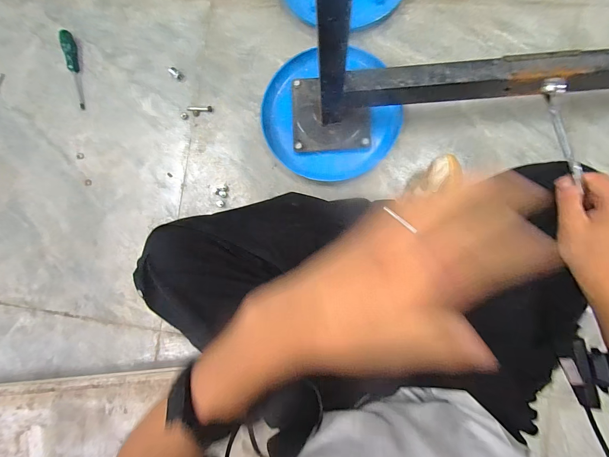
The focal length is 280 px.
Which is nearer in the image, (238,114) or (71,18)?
(238,114)

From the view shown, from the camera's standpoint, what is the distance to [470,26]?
0.60 m

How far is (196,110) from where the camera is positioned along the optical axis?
0.64 metres

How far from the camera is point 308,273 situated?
0.20m

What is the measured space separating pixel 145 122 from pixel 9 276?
1.638 ft

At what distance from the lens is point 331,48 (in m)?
0.36

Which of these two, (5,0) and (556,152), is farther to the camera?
(5,0)

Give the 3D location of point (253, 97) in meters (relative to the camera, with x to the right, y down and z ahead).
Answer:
(-0.118, -0.303, 0.634)

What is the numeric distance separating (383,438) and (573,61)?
63.6cm

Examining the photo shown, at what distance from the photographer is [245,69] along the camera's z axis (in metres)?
0.65

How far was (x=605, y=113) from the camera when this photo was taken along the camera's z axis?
1.759ft

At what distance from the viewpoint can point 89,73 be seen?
0.69 m

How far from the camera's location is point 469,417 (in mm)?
293

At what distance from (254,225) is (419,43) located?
0.55 m

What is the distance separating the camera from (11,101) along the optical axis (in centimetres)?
70.7

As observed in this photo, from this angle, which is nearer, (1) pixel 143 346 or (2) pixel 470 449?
(2) pixel 470 449

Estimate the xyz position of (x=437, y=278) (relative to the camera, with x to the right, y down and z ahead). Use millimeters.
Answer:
(75, 28, 155)

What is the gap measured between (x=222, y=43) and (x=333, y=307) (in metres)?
0.72

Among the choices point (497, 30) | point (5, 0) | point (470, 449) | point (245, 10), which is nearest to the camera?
point (470, 449)

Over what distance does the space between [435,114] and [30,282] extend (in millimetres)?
1005

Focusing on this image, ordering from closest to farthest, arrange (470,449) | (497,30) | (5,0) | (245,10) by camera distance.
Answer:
1. (470,449)
2. (497,30)
3. (245,10)
4. (5,0)

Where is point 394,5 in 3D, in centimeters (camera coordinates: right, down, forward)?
(19.8, -48.9, 60.0)

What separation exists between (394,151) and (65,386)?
884 millimetres
